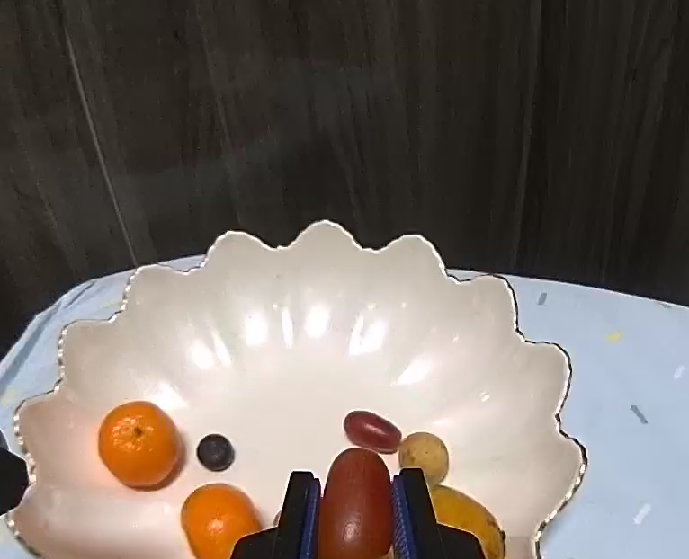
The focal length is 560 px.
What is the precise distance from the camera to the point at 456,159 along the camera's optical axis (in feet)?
1.876

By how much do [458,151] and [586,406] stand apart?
33.5 centimetres

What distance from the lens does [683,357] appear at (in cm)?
32.4

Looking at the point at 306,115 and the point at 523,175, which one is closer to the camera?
the point at 306,115

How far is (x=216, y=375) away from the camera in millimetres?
338

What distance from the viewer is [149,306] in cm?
32.9

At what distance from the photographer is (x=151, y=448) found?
266 millimetres

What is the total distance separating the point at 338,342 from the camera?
13.65 inches

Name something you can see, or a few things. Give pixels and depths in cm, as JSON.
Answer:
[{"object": "oblong red fruit", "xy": [357, 525], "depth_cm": 10.1}, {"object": "blue-clothed worktop", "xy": [661, 442], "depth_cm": 27.8}, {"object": "dark blueberry", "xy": [216, 451], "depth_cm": 28.6}]

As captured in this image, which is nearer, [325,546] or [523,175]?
[325,546]

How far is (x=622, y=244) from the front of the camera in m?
0.483

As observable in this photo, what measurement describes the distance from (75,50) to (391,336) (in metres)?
0.330

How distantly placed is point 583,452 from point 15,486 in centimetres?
21.1

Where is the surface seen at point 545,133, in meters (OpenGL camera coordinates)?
(0.214, 0.161, -0.557)

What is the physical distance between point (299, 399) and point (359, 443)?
5.5 cm

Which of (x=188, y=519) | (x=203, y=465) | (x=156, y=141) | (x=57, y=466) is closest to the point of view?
(x=188, y=519)

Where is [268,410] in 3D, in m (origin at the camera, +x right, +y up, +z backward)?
(-0.046, -0.078, -0.322)

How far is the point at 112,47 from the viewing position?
0.389 m
